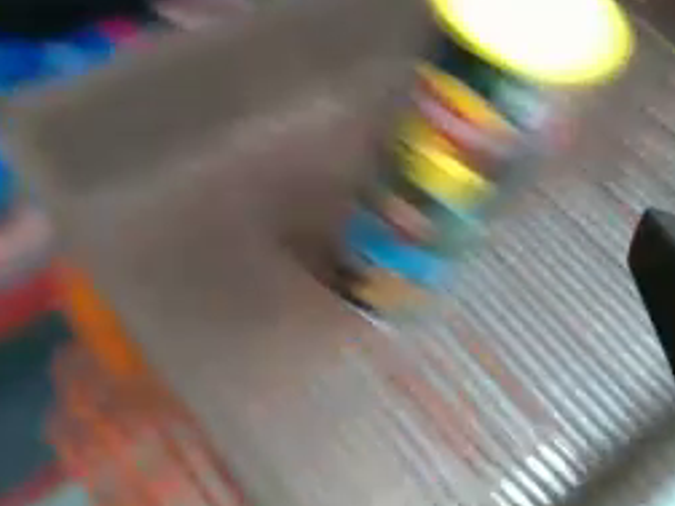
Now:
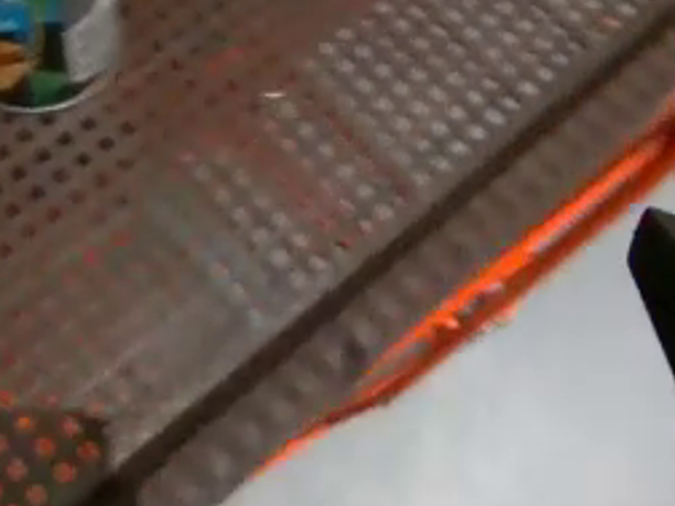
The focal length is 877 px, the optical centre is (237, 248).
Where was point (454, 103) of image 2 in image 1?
out of view
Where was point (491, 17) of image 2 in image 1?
out of view
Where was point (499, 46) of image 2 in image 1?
out of view
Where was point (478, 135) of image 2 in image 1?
out of view
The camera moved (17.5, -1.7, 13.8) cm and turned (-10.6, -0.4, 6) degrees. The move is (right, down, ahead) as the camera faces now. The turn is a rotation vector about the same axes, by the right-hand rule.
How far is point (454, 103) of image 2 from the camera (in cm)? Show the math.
In image 1: out of view, so can't triangulate
Depth by eye ≈ 34.7 cm
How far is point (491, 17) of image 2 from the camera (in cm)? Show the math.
In image 1: out of view, so can't triangulate
Depth by eye ≈ 36.6 cm
